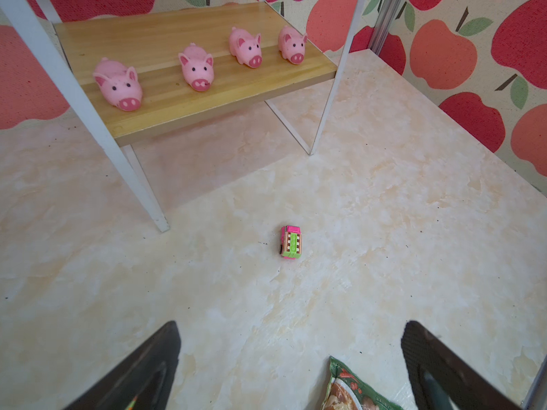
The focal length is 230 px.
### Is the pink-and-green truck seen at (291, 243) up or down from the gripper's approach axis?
down

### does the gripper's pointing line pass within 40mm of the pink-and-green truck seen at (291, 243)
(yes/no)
no

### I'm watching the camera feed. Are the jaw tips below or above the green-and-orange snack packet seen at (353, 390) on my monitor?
above

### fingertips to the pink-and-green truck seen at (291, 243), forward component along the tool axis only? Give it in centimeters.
roughly 20cm

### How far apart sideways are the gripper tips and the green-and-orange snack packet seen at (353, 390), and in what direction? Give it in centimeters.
7cm right

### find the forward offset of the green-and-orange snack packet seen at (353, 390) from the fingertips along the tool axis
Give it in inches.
roughly 3in

